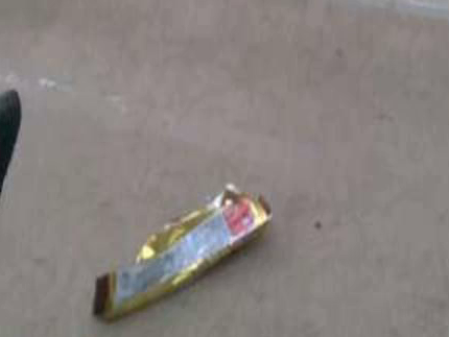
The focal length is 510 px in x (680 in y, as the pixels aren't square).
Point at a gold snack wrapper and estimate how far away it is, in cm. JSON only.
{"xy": [184, 253], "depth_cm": 49.7}
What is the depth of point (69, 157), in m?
0.64
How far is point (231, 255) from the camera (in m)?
0.54
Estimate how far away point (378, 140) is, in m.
0.69
